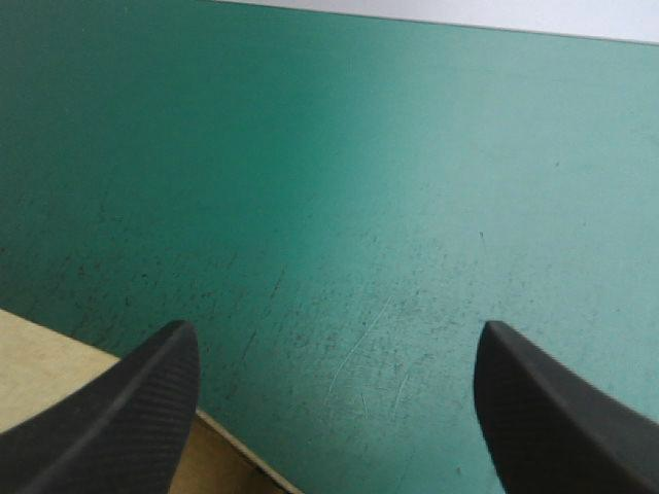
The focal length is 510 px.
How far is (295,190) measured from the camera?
1.488 feet

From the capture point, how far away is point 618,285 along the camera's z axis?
1.211ft

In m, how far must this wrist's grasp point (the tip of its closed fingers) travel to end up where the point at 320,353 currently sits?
0.275

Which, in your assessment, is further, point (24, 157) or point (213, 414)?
point (24, 157)

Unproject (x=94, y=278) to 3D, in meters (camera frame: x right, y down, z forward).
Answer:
(-0.207, 0.049, 0.453)

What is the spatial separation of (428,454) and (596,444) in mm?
303

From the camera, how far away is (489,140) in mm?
439

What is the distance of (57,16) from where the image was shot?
2.025ft

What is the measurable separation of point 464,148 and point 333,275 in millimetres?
158

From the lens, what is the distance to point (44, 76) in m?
0.574

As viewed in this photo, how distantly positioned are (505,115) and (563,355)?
0.207 meters

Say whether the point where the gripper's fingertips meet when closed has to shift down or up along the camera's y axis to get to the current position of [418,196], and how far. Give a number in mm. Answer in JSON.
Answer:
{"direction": "up", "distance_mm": 55}

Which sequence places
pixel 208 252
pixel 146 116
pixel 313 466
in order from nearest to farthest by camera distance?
pixel 313 466 < pixel 208 252 < pixel 146 116

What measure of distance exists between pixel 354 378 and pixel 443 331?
0.074 m

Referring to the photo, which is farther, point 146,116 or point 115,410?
point 146,116

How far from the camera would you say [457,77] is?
0.474 metres

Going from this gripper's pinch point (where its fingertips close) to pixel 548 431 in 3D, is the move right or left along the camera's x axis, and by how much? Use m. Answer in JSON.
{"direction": "right", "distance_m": 0.036}

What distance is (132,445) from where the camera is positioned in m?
0.087

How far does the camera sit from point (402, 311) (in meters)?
0.390

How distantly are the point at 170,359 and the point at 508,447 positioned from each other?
0.229 feet

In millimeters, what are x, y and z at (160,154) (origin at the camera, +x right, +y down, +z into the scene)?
(-164, -67, 498)

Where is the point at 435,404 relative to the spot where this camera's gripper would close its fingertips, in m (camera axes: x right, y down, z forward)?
(0.073, 0.095, 0.235)

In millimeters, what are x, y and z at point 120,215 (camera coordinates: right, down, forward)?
(-193, -7, 476)

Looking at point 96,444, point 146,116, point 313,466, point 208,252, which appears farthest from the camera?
point 146,116

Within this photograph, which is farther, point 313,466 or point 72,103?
point 72,103

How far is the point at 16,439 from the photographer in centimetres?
7.2

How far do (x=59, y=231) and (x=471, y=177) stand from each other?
0.379 m
